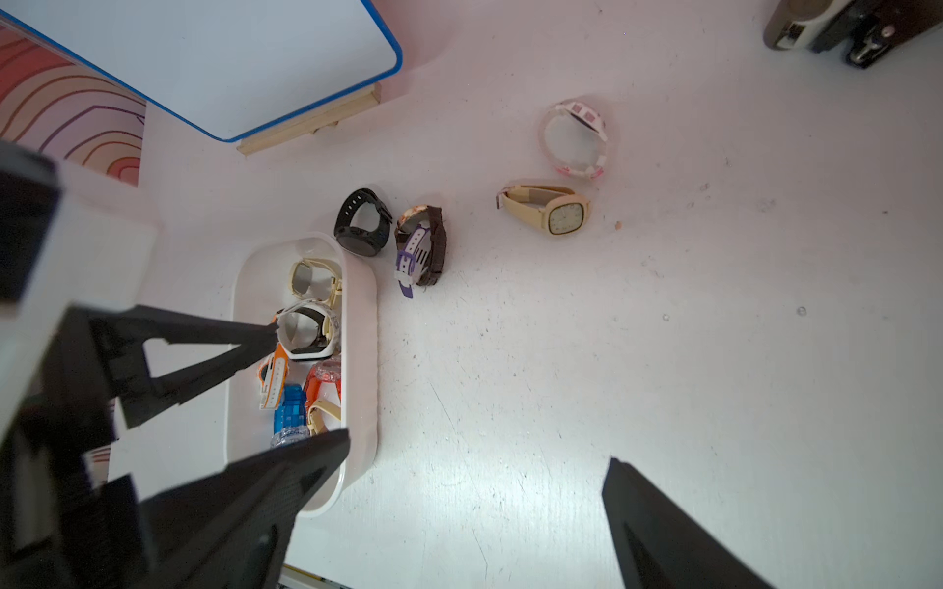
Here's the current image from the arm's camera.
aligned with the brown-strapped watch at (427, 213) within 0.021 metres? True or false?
false
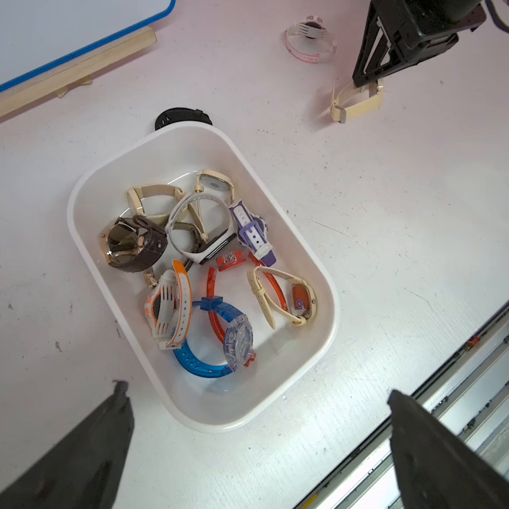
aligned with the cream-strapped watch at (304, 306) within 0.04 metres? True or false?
false
